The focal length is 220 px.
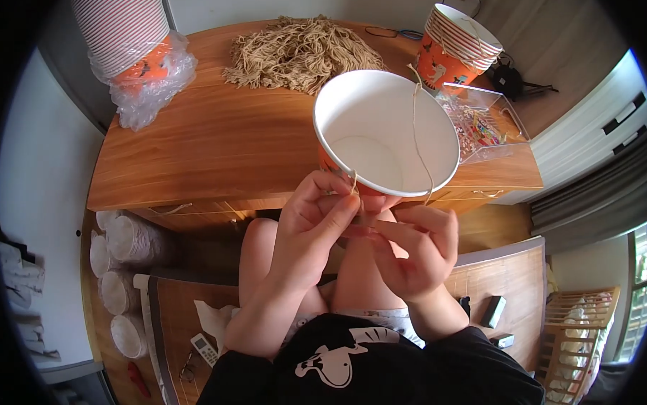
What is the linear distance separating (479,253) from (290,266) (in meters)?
0.85

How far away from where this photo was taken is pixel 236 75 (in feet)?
1.22

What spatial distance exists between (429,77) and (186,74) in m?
0.53

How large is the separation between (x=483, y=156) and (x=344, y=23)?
0.51m

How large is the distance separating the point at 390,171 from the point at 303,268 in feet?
0.73

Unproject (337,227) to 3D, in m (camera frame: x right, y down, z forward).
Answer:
(0.012, 0.022, 0.187)

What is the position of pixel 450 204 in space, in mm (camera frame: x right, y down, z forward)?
(411, 4, 630)

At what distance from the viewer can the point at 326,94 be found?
20.8 centimetres

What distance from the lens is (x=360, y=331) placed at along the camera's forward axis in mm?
381

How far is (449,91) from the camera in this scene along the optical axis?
0.38 m

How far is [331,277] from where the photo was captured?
22.43 inches

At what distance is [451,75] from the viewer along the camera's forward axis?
0.34 metres

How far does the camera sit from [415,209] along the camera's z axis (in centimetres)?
17.0

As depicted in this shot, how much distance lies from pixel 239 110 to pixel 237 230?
1.150 feet

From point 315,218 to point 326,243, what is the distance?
29 millimetres

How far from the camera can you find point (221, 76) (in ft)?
1.24

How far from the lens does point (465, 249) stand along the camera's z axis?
4.122 ft

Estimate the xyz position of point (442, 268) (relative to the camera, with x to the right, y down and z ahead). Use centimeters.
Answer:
(10.3, 5.7, 16.4)
